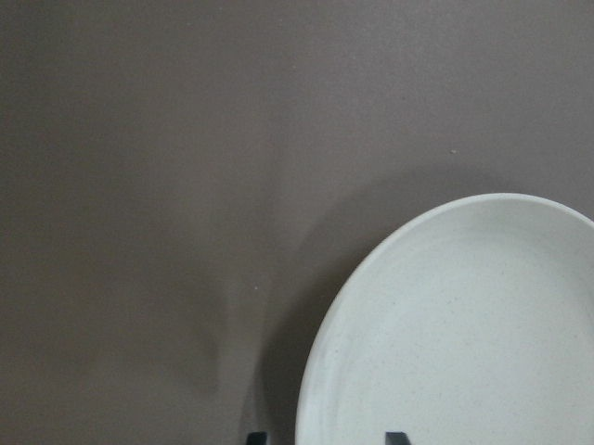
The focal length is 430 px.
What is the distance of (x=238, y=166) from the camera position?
0.614ft

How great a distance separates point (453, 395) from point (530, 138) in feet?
0.456

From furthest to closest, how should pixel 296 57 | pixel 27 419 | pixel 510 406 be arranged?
pixel 510 406, pixel 296 57, pixel 27 419

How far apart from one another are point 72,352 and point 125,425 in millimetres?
36

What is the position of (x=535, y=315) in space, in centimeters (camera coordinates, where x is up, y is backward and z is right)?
(-4.7, -22.2, 12.3)

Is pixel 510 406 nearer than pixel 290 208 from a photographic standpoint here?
No

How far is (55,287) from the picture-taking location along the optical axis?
0.167 metres

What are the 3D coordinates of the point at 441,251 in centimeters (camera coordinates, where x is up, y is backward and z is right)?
(-1.3, -20.6, 6.9)

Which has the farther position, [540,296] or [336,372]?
[540,296]

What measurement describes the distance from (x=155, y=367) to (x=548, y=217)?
18.9 cm

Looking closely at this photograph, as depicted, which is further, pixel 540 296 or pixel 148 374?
pixel 540 296

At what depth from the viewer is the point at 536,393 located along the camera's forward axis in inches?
8.70

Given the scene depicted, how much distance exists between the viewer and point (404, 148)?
20.9 centimetres

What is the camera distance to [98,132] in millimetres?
172

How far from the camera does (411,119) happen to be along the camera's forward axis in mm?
211

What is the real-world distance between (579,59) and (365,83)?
0.438 ft

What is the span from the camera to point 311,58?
0.197 metres

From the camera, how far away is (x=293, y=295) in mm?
192

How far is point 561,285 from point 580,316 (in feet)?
0.071

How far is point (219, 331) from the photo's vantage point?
0.601ft

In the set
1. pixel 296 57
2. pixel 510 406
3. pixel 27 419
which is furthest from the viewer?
pixel 510 406

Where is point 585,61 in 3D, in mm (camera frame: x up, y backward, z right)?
(92, -241, 162)

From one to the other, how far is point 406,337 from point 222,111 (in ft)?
0.435
